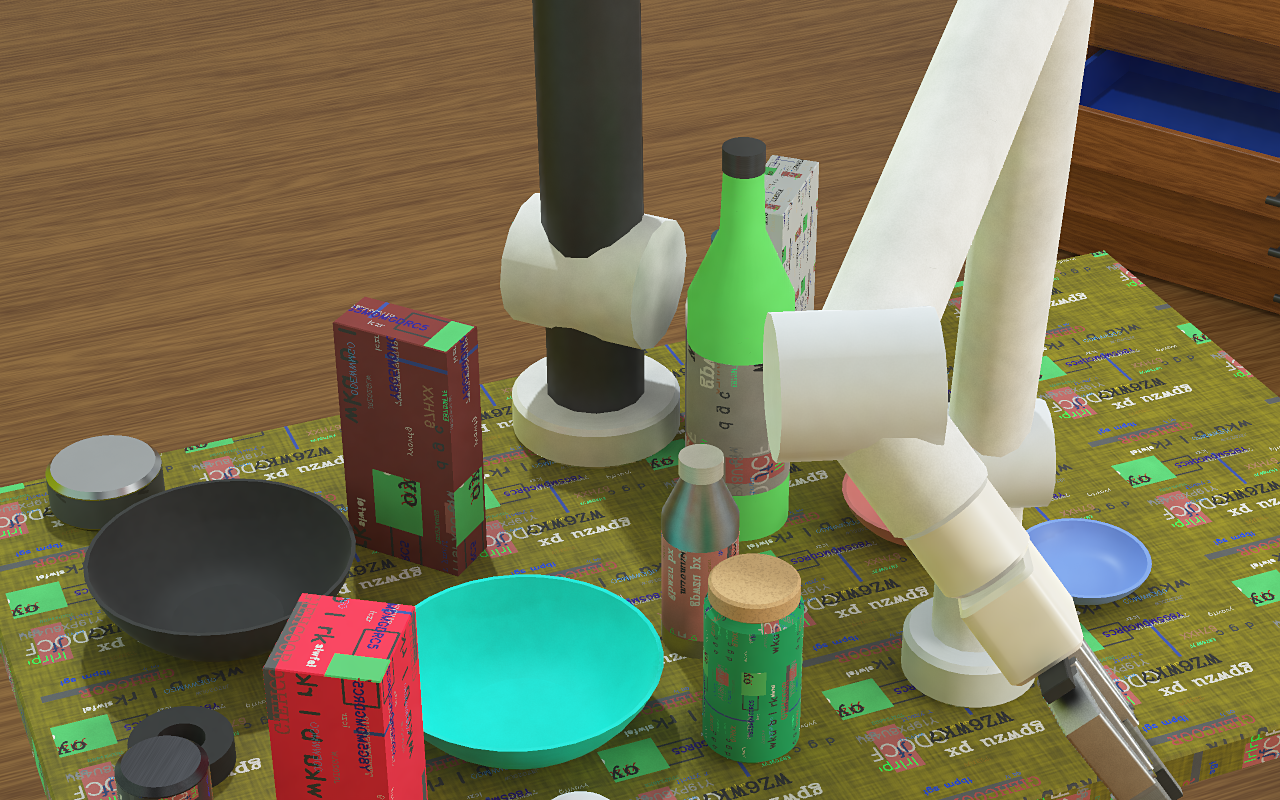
distance camera the bottle located at (735,343)
Answer in feet. Reply in plain English.
The camera sees the bottle located at (735,343) at a depth of 5.7 ft.
Point (299,416) is less than 7 ft from camera, true? (Y/N)
N
How far from the camera would you say point (1192,605) is in feet? Reply in plain English.
The estimated depth of point (1192,605) from the camera is 5.8 ft.
Point (615,416) and point (26,387): how much farther off is the second one in feet? Reply in plain English.
Relative to the camera, point (26,387) is deeper than point (615,416) by 4.2 ft.
